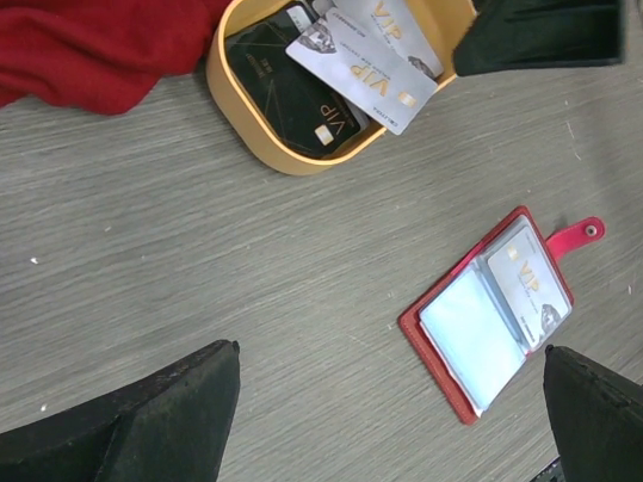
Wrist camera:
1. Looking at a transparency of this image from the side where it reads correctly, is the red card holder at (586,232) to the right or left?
right
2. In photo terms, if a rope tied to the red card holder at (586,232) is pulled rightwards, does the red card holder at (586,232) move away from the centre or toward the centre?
away from the centre
